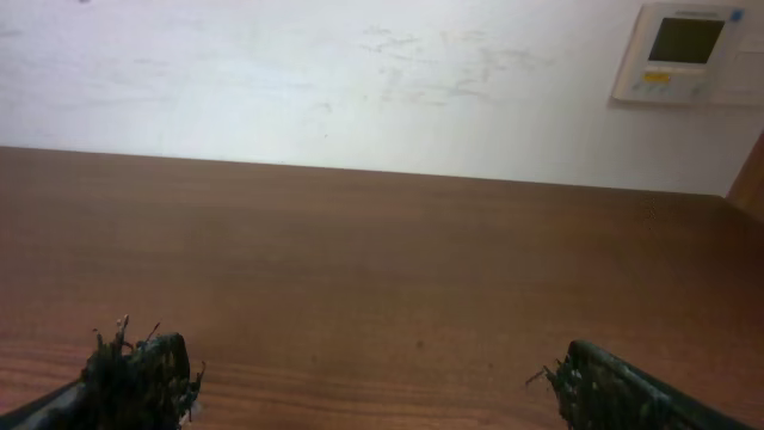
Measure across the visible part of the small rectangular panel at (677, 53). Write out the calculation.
Real span ~ 13.4 cm
Opposite edges: (627, 50), (728, 57)
Apparent span = sqrt((728 - 627)**2 + (57 - 50)**2) = 101 px
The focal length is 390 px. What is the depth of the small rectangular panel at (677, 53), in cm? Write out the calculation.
Depth = focal length * real span / apparent span = 390 * 13.4 / 101 = 51.7 cm
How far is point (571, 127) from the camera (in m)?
0.584
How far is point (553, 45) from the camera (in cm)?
53.0
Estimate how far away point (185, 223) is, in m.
0.454
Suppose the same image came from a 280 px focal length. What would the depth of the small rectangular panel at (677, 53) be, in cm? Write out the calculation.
Depth = focal length * real span / apparent span = 280 * 13.4 / 101 = 37.1 cm
